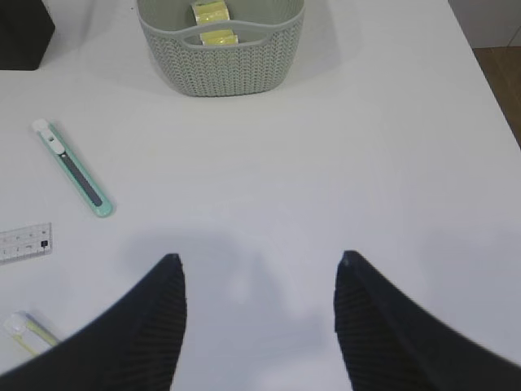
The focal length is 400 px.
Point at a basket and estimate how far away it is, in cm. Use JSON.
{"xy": [254, 65], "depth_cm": 37.0}
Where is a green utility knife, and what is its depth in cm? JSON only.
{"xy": [66, 158], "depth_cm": 36.6}
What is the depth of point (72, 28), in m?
0.472
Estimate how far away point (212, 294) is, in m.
0.311
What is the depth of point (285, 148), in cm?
38.4
